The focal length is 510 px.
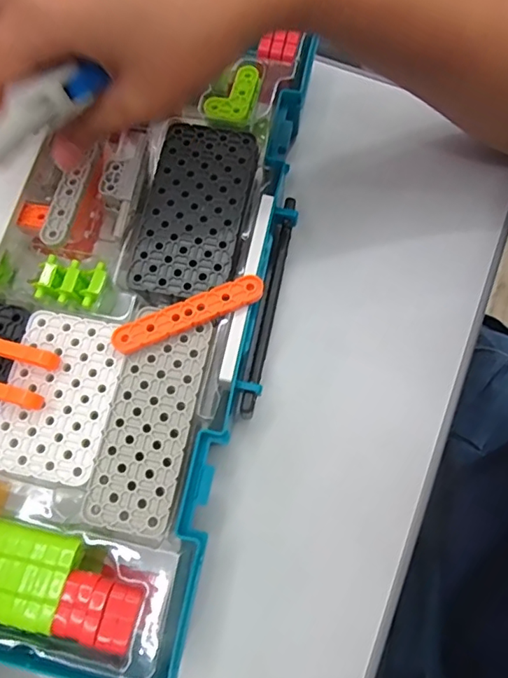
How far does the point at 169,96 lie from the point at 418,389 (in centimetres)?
18.9

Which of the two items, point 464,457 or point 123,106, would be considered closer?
point 123,106

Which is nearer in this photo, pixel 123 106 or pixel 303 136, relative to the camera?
pixel 123 106

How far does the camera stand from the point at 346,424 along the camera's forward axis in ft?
0.896

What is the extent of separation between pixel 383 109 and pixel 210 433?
0.773 ft

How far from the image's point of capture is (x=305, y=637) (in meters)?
0.240

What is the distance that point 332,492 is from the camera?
0.263m

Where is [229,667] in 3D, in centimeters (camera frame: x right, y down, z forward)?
(-1.1, 15.2, 23.5)

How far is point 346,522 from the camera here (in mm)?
259

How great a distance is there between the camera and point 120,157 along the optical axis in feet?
0.891

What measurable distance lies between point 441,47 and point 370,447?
7.57 inches

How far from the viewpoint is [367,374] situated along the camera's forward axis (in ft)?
0.910

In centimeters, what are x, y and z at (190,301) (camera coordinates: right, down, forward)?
(-3.0, -1.8, 24.1)

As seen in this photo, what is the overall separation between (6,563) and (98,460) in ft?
0.179

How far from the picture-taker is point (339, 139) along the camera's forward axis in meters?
0.322

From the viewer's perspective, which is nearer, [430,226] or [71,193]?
[71,193]

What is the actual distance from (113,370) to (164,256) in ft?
0.207

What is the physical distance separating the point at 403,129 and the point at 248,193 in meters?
0.129

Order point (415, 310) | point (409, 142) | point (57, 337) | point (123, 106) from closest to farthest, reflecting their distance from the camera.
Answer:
point (123, 106)
point (57, 337)
point (415, 310)
point (409, 142)

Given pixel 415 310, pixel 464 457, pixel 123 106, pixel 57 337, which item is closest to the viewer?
pixel 123 106

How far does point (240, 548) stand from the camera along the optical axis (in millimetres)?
252

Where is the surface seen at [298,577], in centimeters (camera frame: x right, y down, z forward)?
(2.2, 11.8, 25.0)

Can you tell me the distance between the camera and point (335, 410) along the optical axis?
0.901ft
